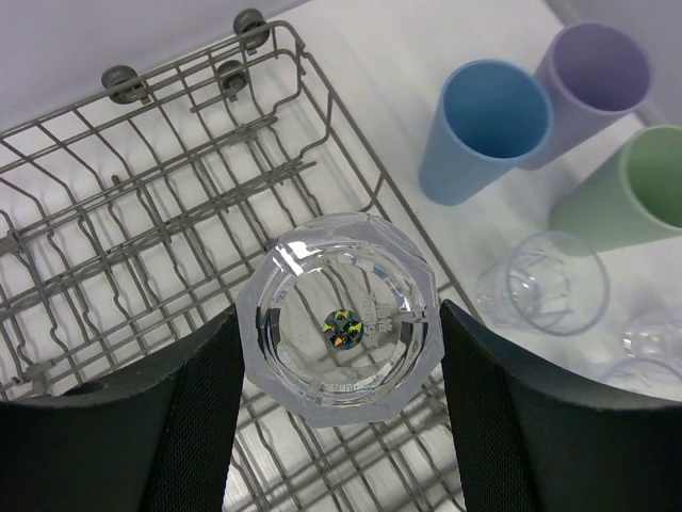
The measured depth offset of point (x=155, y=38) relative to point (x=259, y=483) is 69 mm.
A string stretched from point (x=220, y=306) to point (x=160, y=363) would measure 305 mm.
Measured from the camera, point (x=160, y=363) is 92 mm away.
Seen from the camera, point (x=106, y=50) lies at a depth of 406 mm.
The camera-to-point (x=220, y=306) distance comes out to 387 mm.
